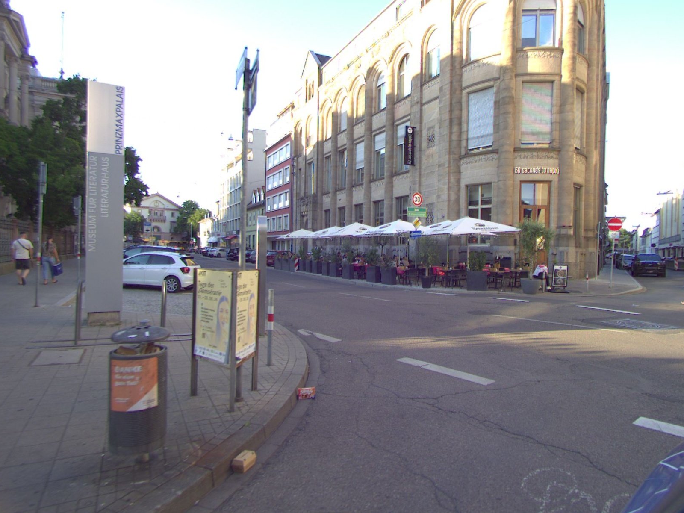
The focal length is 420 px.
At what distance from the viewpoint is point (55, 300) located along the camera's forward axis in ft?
33.6

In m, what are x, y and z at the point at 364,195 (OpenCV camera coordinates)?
(1.95, -5.03, 36.22)

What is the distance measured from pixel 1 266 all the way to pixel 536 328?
20119 millimetres

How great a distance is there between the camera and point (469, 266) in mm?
19363

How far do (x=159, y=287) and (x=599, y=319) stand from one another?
14.4 m

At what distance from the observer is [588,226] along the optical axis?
26018 millimetres

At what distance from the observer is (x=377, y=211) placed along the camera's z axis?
36395mm

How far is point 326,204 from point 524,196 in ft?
75.0

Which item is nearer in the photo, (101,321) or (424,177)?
(101,321)

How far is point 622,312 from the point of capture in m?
10.1

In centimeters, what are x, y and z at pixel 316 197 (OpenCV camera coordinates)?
(-276, -604, 4525)

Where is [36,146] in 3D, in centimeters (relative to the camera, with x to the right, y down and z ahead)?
(-1766, -610, 2406)

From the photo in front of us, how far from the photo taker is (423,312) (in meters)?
10.4

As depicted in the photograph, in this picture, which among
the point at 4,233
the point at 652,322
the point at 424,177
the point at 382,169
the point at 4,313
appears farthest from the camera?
the point at 382,169

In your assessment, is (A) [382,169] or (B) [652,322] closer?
(B) [652,322]

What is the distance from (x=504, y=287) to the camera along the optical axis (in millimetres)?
17858

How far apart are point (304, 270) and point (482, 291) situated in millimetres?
14161

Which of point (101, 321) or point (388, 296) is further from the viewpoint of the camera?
point (388, 296)

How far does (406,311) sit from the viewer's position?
1044 centimetres

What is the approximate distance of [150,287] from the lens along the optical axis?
16056 millimetres

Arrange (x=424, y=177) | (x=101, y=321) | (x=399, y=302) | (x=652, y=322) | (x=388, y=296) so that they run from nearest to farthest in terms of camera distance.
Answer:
1. (x=101, y=321)
2. (x=652, y=322)
3. (x=399, y=302)
4. (x=388, y=296)
5. (x=424, y=177)

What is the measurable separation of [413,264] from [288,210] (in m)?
33.7

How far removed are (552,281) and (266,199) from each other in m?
49.1
